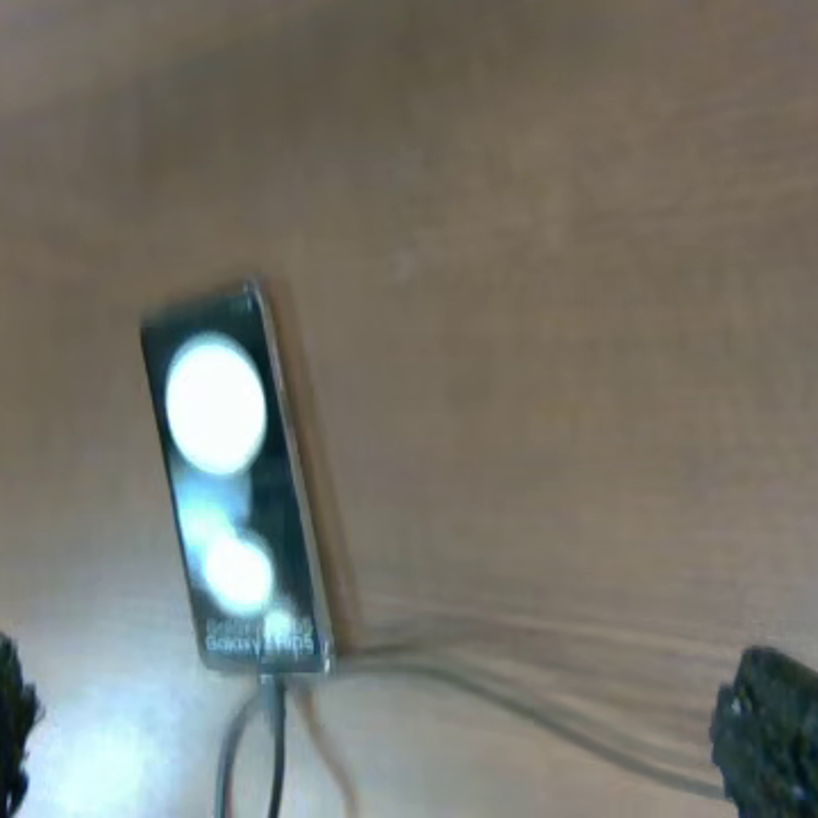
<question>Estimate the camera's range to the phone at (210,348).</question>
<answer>33.0 cm</answer>
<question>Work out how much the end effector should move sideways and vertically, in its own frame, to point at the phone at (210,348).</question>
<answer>Left by 7.8 cm, down by 4.2 cm</answer>
